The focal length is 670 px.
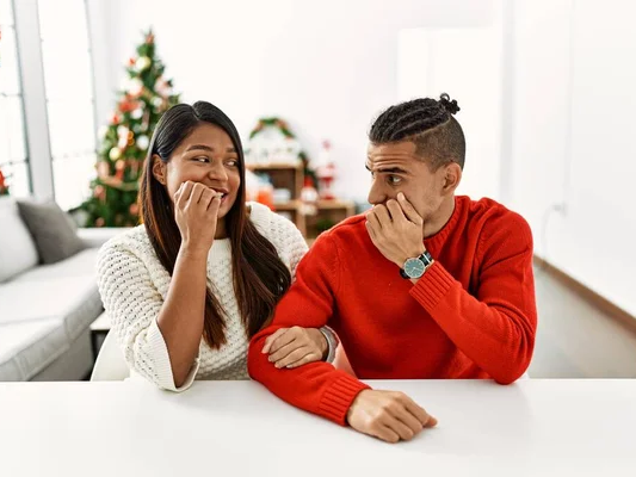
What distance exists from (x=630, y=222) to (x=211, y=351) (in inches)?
114

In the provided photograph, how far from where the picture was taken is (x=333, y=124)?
22.2 feet

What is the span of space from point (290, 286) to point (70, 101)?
5110mm

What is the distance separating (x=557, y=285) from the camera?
4.82m

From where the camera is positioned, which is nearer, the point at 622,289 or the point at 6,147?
the point at 622,289

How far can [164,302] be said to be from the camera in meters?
1.40

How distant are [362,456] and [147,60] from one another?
506 cm

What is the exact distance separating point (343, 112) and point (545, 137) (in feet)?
7.32

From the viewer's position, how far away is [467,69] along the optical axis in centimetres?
604

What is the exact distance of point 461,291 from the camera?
1318mm

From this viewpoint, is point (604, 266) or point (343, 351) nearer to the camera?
point (343, 351)

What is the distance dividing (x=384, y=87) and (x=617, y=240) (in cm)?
342

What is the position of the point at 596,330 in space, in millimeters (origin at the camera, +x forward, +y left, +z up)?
(3821, -1583, -527)

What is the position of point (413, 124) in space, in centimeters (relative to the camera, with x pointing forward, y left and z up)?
(145, -21, 25)

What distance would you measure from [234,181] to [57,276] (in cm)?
266

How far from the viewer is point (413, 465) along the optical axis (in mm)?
977

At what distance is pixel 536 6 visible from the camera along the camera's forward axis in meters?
5.51

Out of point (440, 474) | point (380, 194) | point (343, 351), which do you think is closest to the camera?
point (440, 474)

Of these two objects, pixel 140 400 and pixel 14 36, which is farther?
pixel 14 36

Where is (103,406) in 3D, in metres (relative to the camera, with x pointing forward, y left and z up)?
(1.18, 0.38, -0.29)

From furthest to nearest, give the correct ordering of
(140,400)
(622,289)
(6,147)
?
(6,147) > (622,289) > (140,400)

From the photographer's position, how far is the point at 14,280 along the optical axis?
3742mm

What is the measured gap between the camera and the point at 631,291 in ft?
12.0
